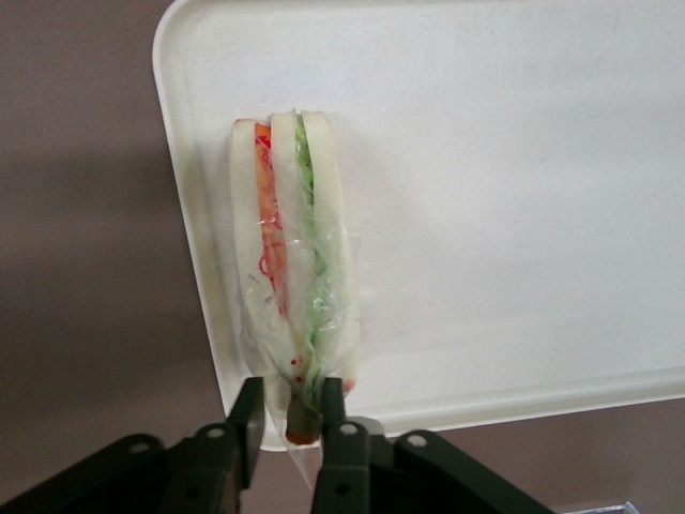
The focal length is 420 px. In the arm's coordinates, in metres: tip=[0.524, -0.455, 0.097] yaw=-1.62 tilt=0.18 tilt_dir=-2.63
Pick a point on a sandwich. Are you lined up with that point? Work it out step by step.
Sandwich: at (289, 269)
Where the gripper would land: (314, 395)
Gap right in the picture ≈ -0.007 m
Gap up in the picture ≈ 0.049 m
Picture right, in the arm's axes = (cos(yaw), sin(yaw)) = (cos(-1.62), sin(-1.62)) = (-0.049, -0.999)
Picture up, in the arm's axes = (-sin(yaw), cos(yaw)) = (0.999, -0.049)
Move = gap right * picture right + gap up * picture up = -0.007 * (-0.049, -0.999) + 0.049 * (0.999, -0.049) = (0.049, 0.005) m
New position = tip + move = (0.524, -0.455) + (0.049, 0.005) = (0.573, -0.450) m
Length of the move = sqrt(0.049^2 + 0.005^2) = 0.049 m
Lined up (within 0.02 m)? 0.049 >= 0.02, so no
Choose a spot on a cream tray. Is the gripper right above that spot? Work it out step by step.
Cream tray: at (514, 214)
Where the gripper would land: (314, 395)
Gap right in the picture ≈ 0.125 m
Gap up in the picture ≈ 0.049 m
Picture right, in the arm's axes = (cos(yaw), sin(yaw)) = (cos(-1.62), sin(-1.62)) = (-0.049, -0.999)
Picture up, in the arm's axes = (-sin(yaw), cos(yaw)) = (0.999, -0.049)
Move = gap right * picture right + gap up * picture up = 0.125 * (-0.049, -0.999) + 0.049 * (0.999, -0.049) = (0.043, -0.127) m
New position = tip + move = (0.524, -0.455) + (0.043, -0.127) = (0.567, -0.582) m
Length of the move = sqrt(0.043^2 + (-0.127)^2) = 0.134 m
Lined up (within 0.02 m)? 0.134 >= 0.02, so no
